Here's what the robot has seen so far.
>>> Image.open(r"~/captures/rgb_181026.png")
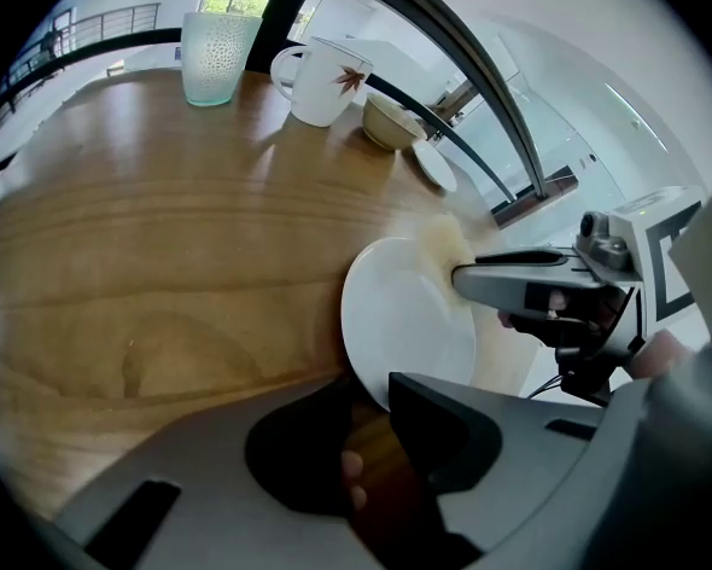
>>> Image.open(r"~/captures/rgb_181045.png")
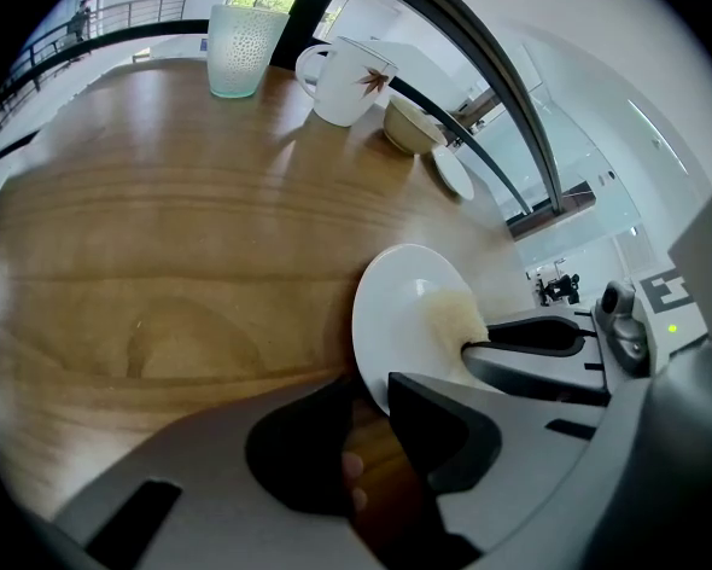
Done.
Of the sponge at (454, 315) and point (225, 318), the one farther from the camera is the sponge at (454, 315).
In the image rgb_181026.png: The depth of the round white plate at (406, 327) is 5.5 inches.
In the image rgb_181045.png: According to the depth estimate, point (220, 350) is 3.1 inches from the camera.
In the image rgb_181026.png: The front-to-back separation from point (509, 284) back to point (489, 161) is 95.4 inches.
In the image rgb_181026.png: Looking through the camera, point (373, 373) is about 4.6 inches away.
